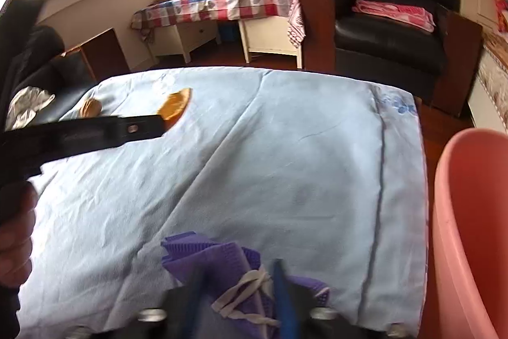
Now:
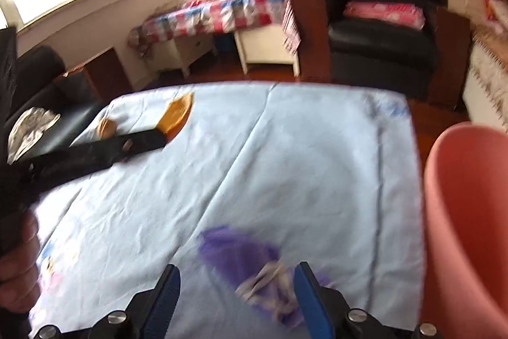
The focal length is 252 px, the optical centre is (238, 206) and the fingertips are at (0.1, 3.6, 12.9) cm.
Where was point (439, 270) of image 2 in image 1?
[441, 295]
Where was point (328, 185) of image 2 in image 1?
[320, 184]
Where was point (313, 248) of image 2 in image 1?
[297, 256]
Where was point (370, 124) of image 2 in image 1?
[373, 119]
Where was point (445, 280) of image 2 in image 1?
[447, 306]
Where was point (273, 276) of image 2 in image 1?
[256, 287]
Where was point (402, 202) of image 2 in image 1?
[404, 211]
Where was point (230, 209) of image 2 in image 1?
[205, 204]
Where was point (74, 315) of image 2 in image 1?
[35, 309]
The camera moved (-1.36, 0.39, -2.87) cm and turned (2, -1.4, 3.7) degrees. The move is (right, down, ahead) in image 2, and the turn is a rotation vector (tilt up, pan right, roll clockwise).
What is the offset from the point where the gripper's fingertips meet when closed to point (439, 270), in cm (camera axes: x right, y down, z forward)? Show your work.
In image 1: (441, 295)
Lens distortion: too large to triangulate
Depth ≈ 12.8 cm
Right of the camera ≈ 13.8 cm
Down from the camera ≈ 4.4 cm
Offset = (right, down, depth) - fingertips = (13.8, 4.4, 12.8) - (0.1, 3.6, 12.9) = (13.7, 0.8, -0.1) cm
Between the fingers? no
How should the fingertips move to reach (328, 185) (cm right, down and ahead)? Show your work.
In image 1: (320, 184)
Lens distortion: small
Corrected for the turn = (320, 184) rotated by (-2, 1.4, -3.7) degrees = (325, 187)
Disparity in x = 325 - 328 = -3 px, too small to triangulate
Depth ≈ 20.6 cm
Right of the camera ≈ 7.7 cm
Down from the camera ≈ -1.8 cm
Offset = (right, down, depth) - fingertips = (7.7, -1.8, 20.6) - (0.1, 3.6, 12.9) = (7.6, -5.4, 7.7) cm
Between the fingers? no
